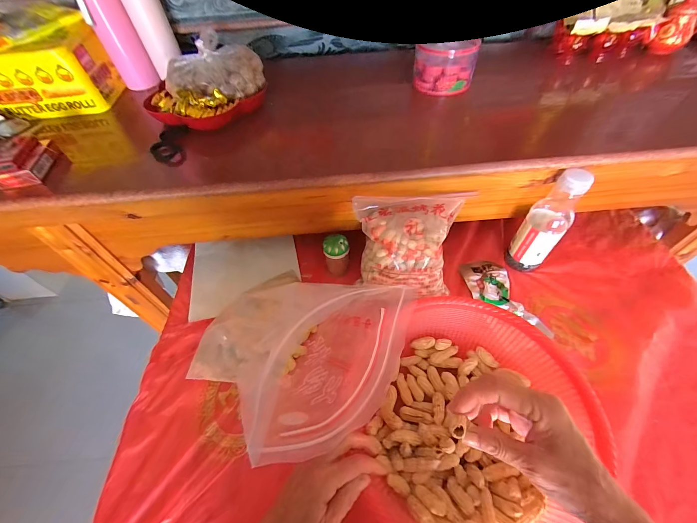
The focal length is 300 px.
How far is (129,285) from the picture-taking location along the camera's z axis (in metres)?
0.615

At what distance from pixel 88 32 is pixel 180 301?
513 millimetres

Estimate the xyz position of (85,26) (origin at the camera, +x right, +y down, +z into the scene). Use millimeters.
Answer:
(-465, -415, 524)

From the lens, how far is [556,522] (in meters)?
0.306

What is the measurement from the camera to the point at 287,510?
0.270 metres

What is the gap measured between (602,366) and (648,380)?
60 millimetres

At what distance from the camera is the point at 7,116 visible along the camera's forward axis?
534 millimetres

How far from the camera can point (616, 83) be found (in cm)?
65.5

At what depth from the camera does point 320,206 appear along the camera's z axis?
0.509m

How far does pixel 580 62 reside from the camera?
63.1 cm

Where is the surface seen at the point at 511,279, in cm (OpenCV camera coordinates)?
(30.4, 3.3, 55.5)

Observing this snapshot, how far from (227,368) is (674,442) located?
0.611 meters

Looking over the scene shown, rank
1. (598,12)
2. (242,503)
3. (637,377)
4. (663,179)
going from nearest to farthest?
1. (242,503)
2. (637,377)
3. (663,179)
4. (598,12)

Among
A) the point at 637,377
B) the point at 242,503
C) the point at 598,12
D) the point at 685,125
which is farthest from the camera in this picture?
the point at 685,125

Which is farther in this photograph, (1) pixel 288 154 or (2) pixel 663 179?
(1) pixel 288 154

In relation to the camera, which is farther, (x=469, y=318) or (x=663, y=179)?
(x=663, y=179)

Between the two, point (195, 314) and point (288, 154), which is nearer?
point (195, 314)

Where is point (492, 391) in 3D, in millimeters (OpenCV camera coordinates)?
(120, 109, 249)

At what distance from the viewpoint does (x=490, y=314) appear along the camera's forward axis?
41.1 cm

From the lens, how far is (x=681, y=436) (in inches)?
15.43

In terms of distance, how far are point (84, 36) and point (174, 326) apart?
53.7cm

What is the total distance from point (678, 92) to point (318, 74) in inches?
39.60

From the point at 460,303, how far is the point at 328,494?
0.274 m
